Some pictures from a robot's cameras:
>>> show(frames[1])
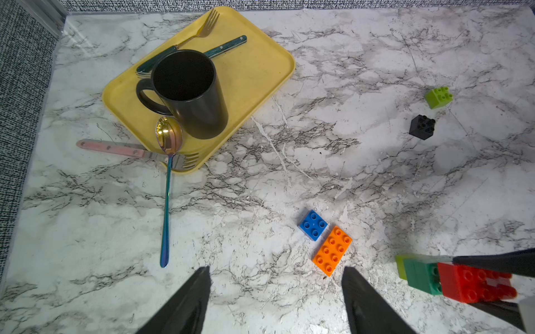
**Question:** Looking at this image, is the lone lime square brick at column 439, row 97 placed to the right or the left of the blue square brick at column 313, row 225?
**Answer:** right

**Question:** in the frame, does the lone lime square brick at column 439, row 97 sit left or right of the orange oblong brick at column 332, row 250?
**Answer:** right

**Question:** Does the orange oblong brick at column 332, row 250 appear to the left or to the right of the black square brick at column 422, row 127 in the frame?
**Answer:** left

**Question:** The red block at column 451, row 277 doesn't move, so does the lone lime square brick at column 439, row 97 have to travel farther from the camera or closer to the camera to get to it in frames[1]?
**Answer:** closer

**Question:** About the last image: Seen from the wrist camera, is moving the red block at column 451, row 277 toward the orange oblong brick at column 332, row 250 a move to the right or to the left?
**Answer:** left

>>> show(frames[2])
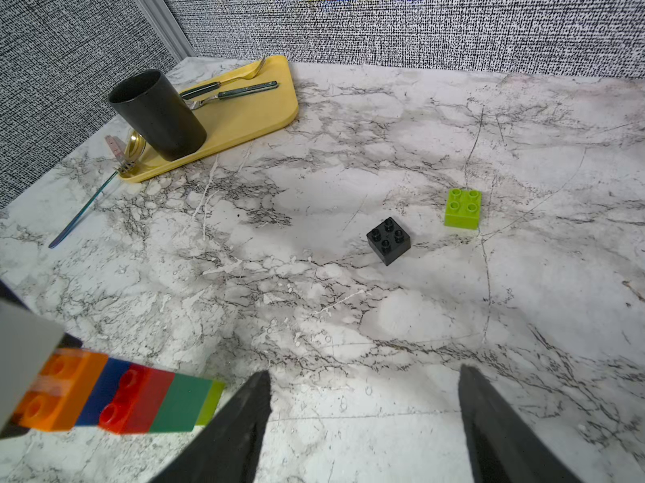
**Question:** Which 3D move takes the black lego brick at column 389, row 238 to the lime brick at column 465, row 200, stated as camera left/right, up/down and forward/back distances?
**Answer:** right: 76 mm, up: 36 mm, forward: 5 mm

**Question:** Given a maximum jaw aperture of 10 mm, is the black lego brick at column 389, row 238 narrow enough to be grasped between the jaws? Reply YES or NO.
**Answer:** NO

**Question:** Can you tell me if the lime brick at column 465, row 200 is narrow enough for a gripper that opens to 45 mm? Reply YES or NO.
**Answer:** YES

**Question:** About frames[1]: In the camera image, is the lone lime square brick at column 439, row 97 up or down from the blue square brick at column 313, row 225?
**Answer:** up

